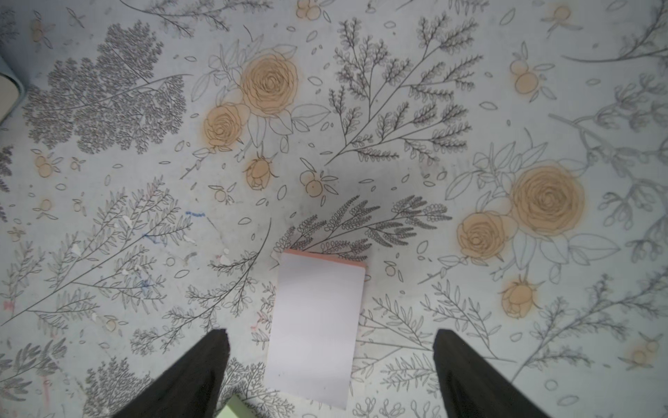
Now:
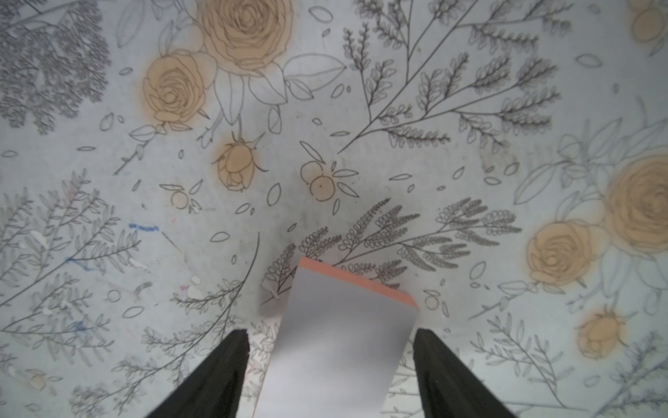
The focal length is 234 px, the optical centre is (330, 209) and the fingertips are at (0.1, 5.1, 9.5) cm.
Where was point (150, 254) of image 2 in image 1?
[197, 232]
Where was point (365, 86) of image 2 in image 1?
[342, 123]
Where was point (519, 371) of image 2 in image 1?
[458, 327]
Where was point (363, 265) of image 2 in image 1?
[341, 242]
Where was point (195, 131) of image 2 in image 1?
[234, 151]
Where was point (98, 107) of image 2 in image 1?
[175, 137]
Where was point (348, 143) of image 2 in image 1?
[331, 159]
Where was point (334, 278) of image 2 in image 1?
[310, 257]
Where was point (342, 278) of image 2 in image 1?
[316, 257]
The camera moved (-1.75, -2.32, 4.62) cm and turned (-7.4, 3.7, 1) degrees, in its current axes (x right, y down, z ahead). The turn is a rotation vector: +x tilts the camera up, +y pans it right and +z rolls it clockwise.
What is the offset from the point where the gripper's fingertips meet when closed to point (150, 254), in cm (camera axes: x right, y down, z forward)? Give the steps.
In image 1: (197, 232)
Lens distortion: small
With the camera's turn undone = (197, 232) rotated by (7.4, -3.7, -1) degrees = (177, 205)
Disparity in y = 205 - 254 = -49 px
Pixels from centre = 205 - 209 = -4 px
Depth = (focal length · move down - pixels from centre · move ahead) / disparity = (234 · (-2.32) - (-4) · 4.62) / (-49) = (-542.88 - (-18.48)) / (-49) = -524.4 / (-49) = 10.7 cm
Right of the camera ≈ -8.3 cm
Down from the camera ≈ 1.9 cm
From the fingertips = (right, down, depth) - fingertips = (-8.3, 1.9, 10.7) - (0.1, 5.1, 9.5) = (-8.4, -3.2, 1.2) cm
Between the fingers? no
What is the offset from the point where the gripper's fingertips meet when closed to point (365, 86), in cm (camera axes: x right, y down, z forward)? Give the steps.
In image 1: (342, 123)
Lens distortion: small
With the camera's turn undone = (342, 123) rotated by (7.4, -3.7, -1) degrees = (325, 87)
Disparity in x = 325 - 365 = -40 px
Pixels from centre = 325 - 330 = -5 px
Depth = (focal length · move right - pixels from centre · move ahead) / disparity = (234 · (-1.75) - (-5) · 4.62) / (-40) = (-409.5 - (-23.1)) / (-40) = -386.4 / (-40) = 9.7 cm
Right of the camera ≈ 1.4 cm
Down from the camera ≈ -4.7 cm
From the fingertips = (right, down, depth) - fingertips = (1.4, -4.7, 9.7) - (0.1, 5.1, 9.5) = (1.3, -9.8, 0.2) cm
Between the fingers? no
